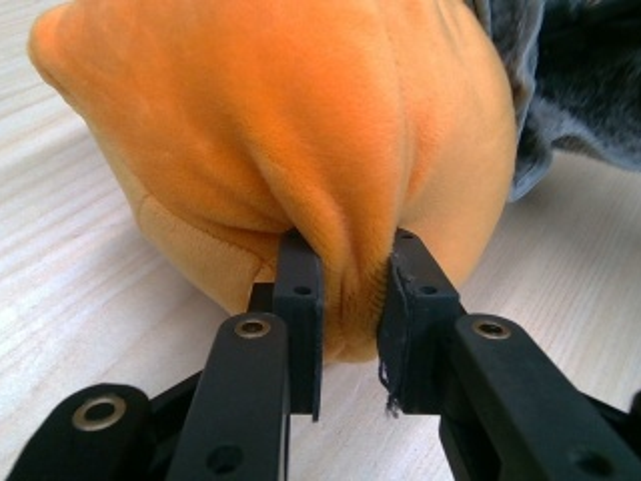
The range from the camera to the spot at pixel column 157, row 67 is 3 in.
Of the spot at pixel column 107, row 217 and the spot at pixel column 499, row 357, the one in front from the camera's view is the spot at pixel column 499, row 357.
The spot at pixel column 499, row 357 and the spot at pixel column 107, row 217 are 6 in apart.
